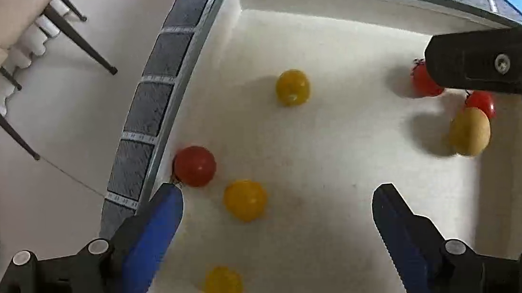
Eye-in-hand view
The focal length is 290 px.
Taking error as where the robot ended minus where it should be, in image x increasing rightward: if it should be at the red tomato seen at (x=193, y=164) but ended at the yellow cherry tomato seen at (x=293, y=89), is the error negative or positive?
1) negative
2) positive
Answer: 2)
Would a robot be mistaken if it reported that the yellow cherry tomato seen at (x=293, y=89) appears left of the red tomato seen at (x=193, y=164) in the camera image?
1) yes
2) no
Answer: 1)
